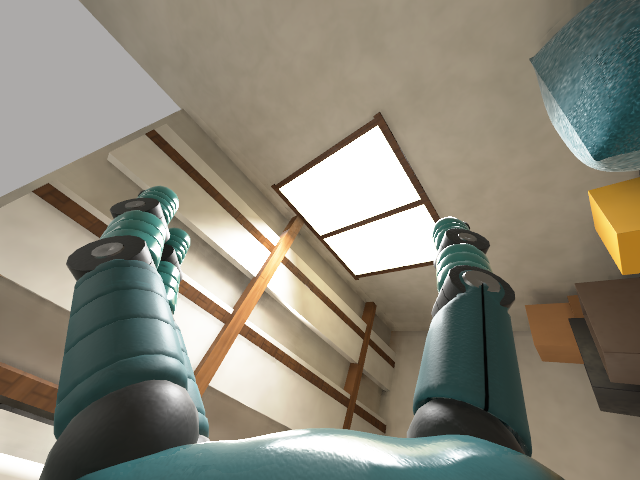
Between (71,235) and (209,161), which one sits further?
(209,161)

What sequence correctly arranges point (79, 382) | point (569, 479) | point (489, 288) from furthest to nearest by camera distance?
1. point (569, 479)
2. point (489, 288)
3. point (79, 382)

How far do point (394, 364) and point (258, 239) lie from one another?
10.346 ft

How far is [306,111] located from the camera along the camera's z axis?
7.047 ft

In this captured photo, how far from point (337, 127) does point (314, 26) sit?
708mm

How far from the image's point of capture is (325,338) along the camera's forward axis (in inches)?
122.28

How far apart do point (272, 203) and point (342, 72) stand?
1742mm

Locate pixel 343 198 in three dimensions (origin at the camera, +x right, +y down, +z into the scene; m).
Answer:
(0.265, -0.468, 2.687)

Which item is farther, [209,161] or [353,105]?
[209,161]

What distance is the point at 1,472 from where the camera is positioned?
1079 millimetres

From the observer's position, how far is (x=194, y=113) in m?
2.58

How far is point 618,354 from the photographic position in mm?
1486

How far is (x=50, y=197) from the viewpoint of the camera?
1578 millimetres

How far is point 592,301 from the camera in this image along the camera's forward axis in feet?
5.65

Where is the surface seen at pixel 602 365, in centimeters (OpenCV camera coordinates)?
(225.6, 100.2, 190.1)

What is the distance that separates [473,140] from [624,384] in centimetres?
213.8

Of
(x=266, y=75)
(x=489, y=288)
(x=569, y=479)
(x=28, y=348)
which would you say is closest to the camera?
(x=489, y=288)

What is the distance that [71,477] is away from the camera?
2.9 cm

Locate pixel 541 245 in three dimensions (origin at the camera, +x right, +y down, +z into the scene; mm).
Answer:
(2115, 53, 2273)

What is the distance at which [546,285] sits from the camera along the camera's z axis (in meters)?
2.57

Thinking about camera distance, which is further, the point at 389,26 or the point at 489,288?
the point at 389,26

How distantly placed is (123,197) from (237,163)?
4.036 feet

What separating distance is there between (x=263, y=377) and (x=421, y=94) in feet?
9.22
